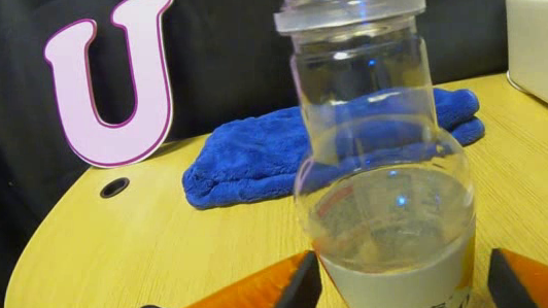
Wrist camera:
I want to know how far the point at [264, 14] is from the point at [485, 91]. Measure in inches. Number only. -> 13.7
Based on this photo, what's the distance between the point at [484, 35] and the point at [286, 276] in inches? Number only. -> 19.8
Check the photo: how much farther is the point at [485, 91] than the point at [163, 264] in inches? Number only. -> 5.1
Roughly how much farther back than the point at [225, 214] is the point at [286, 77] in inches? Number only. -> 6.6
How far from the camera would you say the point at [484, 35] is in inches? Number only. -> 16.1
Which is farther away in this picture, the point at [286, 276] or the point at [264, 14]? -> point at [264, 14]
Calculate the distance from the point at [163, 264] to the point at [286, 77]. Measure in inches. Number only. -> 13.4
